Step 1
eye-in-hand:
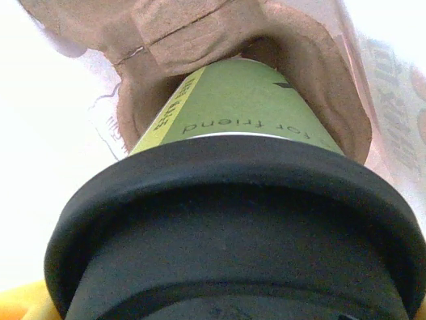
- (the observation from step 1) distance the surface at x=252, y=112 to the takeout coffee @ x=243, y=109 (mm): 3
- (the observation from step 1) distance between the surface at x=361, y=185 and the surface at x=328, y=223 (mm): 10
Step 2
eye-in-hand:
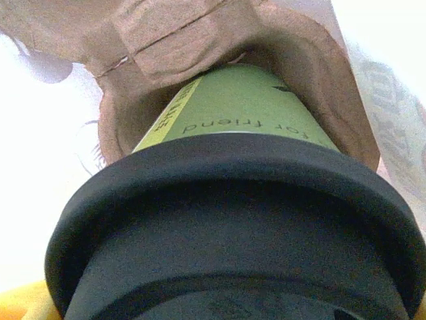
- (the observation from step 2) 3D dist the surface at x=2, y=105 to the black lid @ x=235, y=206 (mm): 179
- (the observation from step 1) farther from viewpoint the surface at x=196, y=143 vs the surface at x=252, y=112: surface at x=252, y=112
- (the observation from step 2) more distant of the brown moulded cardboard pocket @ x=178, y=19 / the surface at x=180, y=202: brown moulded cardboard pocket @ x=178, y=19
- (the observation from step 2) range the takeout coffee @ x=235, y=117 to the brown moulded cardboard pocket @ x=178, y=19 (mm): 66
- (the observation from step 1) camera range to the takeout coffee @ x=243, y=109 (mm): 89
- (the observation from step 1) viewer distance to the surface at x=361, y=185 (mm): 62
